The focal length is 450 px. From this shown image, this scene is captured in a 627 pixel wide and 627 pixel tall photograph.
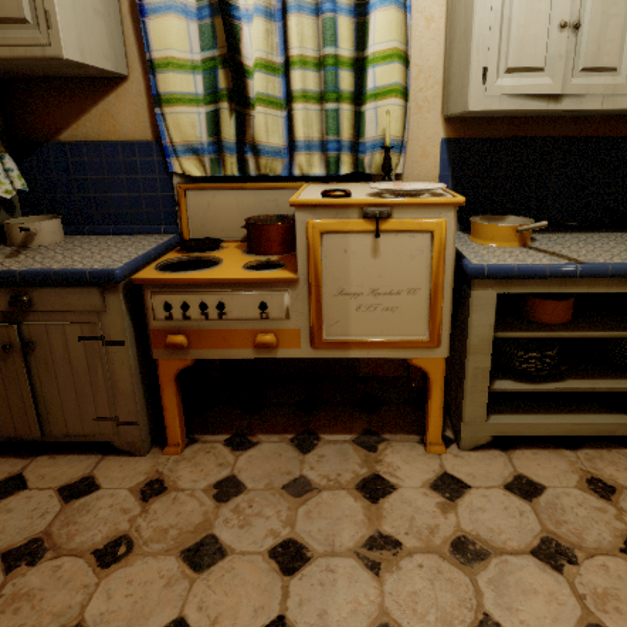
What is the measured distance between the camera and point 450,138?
6.66 feet

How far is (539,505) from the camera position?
5.38ft

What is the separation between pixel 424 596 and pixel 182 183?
190 centimetres

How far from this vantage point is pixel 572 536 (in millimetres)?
1515

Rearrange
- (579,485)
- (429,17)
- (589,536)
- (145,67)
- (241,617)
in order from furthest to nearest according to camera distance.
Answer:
1. (145,67)
2. (429,17)
3. (579,485)
4. (589,536)
5. (241,617)

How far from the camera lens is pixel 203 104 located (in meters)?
2.03

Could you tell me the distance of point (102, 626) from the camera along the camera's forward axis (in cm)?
137

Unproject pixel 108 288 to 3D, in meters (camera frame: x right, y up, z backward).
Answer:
(-0.75, 0.11, -1.75)

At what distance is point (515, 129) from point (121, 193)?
75.6 inches

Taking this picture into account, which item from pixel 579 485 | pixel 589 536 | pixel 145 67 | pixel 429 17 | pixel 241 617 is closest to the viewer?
pixel 241 617

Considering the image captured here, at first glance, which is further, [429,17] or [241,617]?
[429,17]

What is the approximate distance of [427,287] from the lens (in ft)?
5.44

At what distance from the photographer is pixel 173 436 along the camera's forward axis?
2.00 m

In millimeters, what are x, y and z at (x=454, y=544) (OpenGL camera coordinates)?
(462, -732, -1524)

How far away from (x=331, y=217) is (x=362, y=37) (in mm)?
892

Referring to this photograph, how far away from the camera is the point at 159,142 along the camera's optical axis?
2.13m

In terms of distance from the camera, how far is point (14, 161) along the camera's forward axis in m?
2.21

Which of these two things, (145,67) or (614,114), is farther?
(145,67)

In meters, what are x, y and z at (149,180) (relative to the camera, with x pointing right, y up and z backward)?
(-0.79, 0.65, -2.20)

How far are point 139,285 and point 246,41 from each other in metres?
1.11

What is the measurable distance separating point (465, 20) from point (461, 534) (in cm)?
181

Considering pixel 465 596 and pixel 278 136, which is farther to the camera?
pixel 278 136

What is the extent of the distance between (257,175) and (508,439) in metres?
1.64
